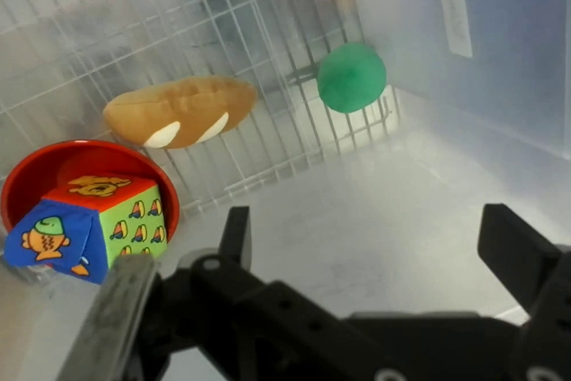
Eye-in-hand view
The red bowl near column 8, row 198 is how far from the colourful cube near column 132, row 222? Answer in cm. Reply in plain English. The colourful cube near column 132, row 222 and the red bowl near column 8, row 198 are 11.6 cm apart.
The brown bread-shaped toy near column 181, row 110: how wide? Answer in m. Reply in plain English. The width across the brown bread-shaped toy near column 181, row 110 works out to 0.062 m.
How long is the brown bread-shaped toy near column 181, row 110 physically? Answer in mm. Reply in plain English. Lengthwise, the brown bread-shaped toy near column 181, row 110 comes in at around 141 mm.
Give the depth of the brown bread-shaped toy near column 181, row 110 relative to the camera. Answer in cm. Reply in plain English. In camera coordinates, the brown bread-shaped toy near column 181, row 110 has a depth of 39.0 cm.
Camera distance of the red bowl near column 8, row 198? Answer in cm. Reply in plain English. From the lens, the red bowl near column 8, row 198 is about 39.3 cm away.
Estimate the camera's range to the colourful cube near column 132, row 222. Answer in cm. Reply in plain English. From the viewpoint of this photo, the colourful cube near column 132, row 222 is 39.6 cm away.
